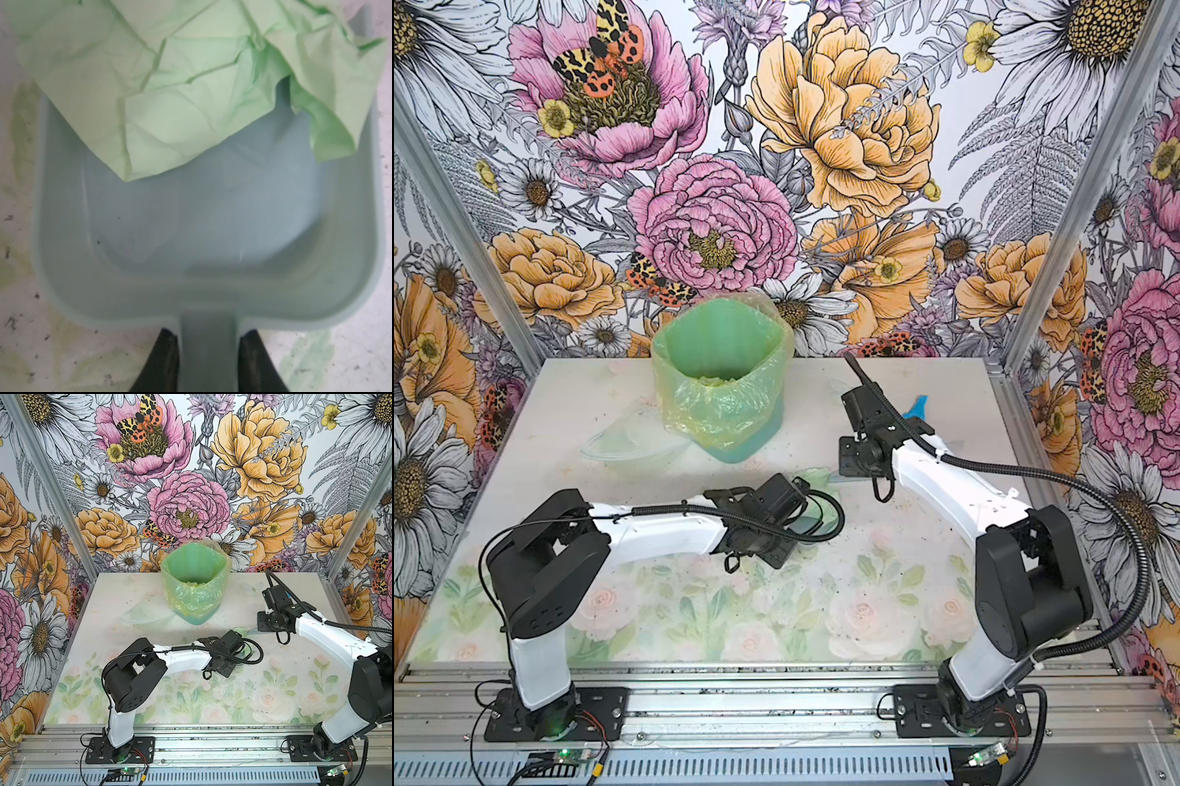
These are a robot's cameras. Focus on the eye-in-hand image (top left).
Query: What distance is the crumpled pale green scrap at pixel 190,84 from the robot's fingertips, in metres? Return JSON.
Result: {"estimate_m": 0.087}
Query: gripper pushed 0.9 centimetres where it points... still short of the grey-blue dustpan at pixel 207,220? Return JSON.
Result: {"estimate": true}
